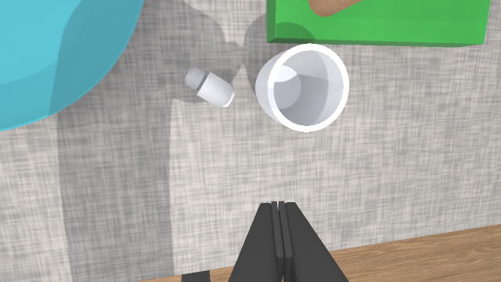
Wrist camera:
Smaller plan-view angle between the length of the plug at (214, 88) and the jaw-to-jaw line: 33 degrees
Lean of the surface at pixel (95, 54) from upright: 62 degrees
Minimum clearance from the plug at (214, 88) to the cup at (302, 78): 0.017m
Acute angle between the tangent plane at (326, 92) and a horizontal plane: 87 degrees
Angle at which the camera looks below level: 74 degrees
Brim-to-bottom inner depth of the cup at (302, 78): 0.062m
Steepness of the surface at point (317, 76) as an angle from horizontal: 85 degrees
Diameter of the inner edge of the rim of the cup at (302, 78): 0.049m
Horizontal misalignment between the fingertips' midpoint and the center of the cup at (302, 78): 0.066m
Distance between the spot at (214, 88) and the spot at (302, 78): 0.078m
